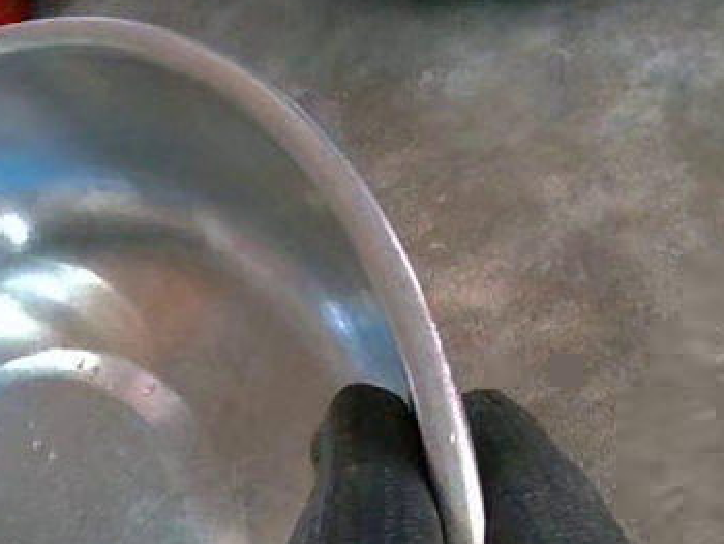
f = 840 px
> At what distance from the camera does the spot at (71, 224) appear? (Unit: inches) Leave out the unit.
6.0
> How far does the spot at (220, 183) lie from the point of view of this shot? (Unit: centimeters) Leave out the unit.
13.0
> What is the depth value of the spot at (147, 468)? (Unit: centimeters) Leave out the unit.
13.2
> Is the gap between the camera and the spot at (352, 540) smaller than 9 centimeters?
yes
